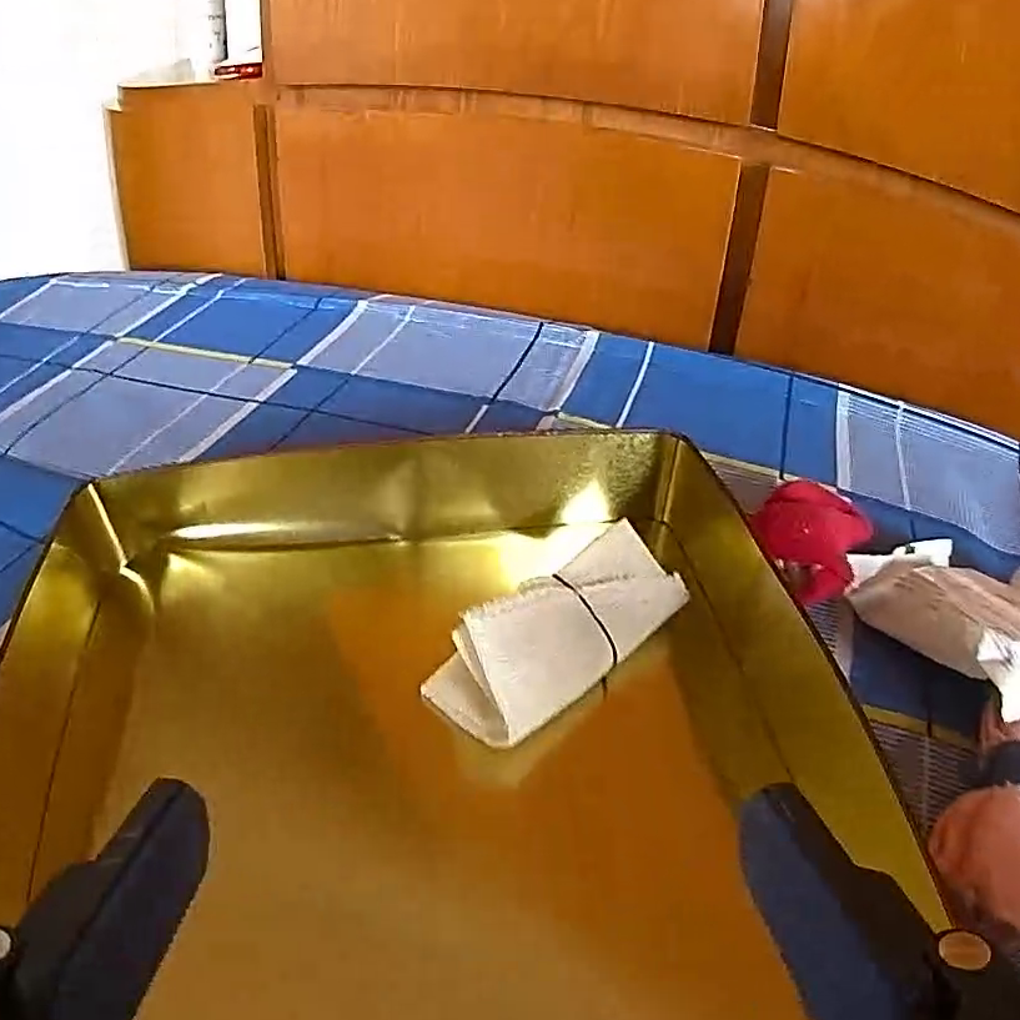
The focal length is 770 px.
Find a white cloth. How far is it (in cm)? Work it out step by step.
Position in the image: (552, 634)
Edge pixels: (515, 589), (592, 689)
Apparent span = √((592 - 515)² + (689 - 589)²) = 126 px
True span ≈ 4.5 cm
Distance from the camera = focal length × true span / apparent span = 770 × 4.5 / 126 = 27.5 cm
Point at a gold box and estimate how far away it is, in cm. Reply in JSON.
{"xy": [279, 975], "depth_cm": 20.1}
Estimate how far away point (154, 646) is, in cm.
29.6
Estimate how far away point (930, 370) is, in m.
0.456
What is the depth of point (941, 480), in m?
0.401
